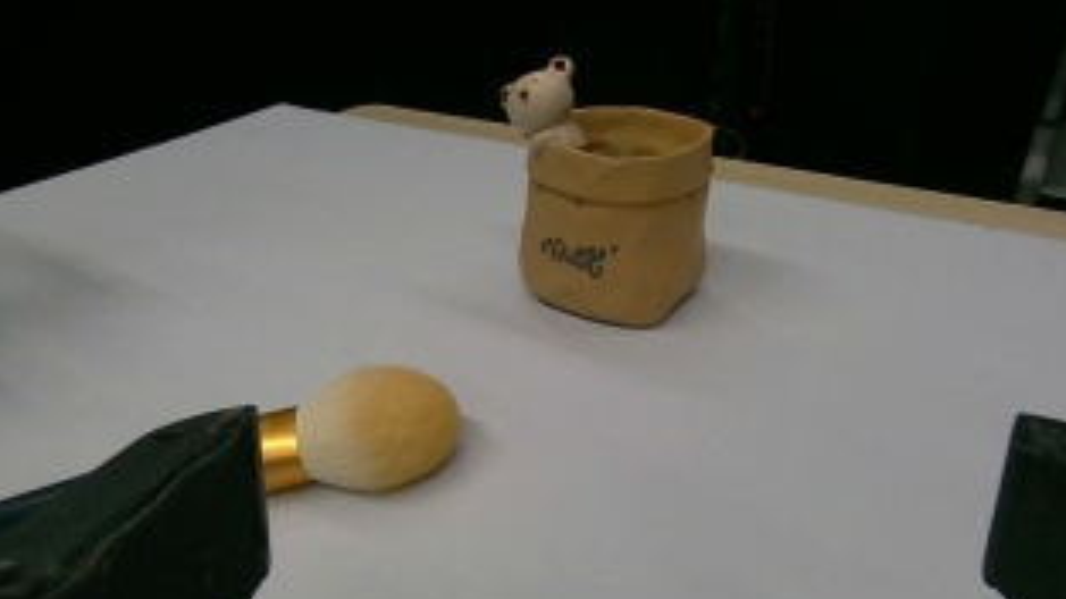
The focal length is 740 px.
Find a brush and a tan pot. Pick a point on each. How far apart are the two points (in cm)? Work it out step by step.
Brush: at (359, 440), depth ≈ 23.7 cm
Tan pot: at (614, 243), depth ≈ 30.4 cm
Difference across the image ≈ 11.5 cm
Depth difference = 30.4 − 23.7 = 6.7 cm
Straight-line distance = √(difference across the image² + depth difference²) = √(11.5² + 6.7²) = 13.3 cm
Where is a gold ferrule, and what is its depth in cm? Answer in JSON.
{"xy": [284, 471], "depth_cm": 24.5}
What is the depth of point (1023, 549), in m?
0.078
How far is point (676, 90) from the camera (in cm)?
175.9
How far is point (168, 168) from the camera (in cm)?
56.4
